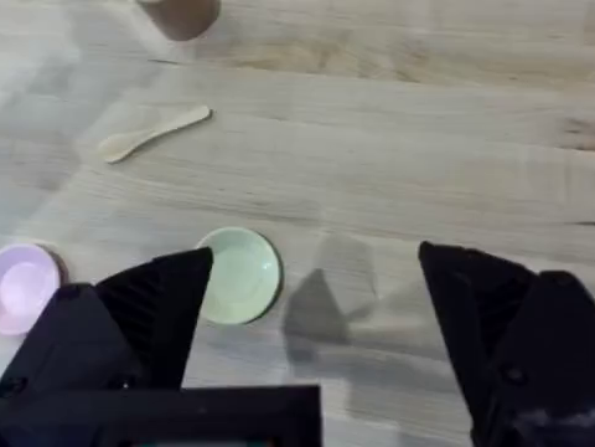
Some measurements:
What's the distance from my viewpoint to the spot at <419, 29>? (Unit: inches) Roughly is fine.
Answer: 15 in.
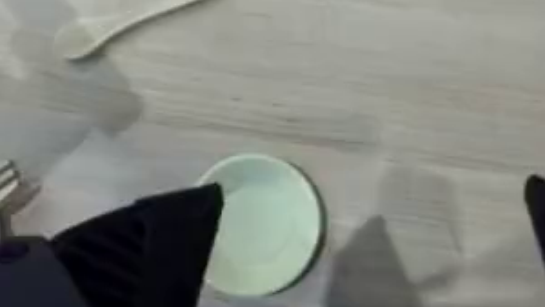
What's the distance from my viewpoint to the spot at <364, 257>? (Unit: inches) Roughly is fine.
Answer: 14 in.
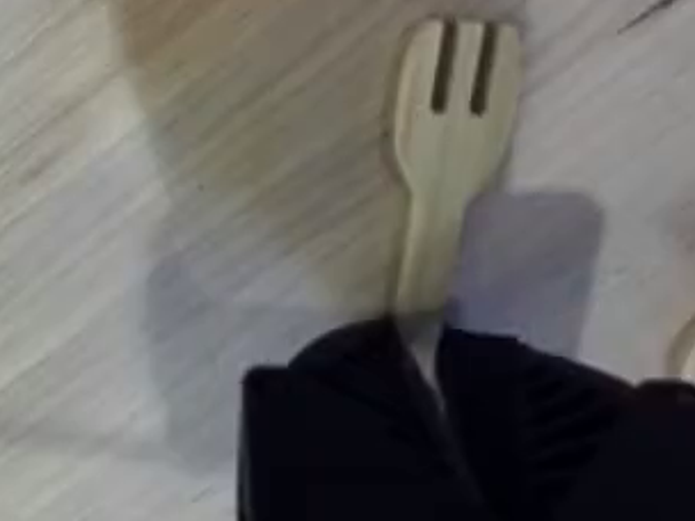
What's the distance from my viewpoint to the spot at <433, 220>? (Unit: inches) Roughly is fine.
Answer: 8 in.
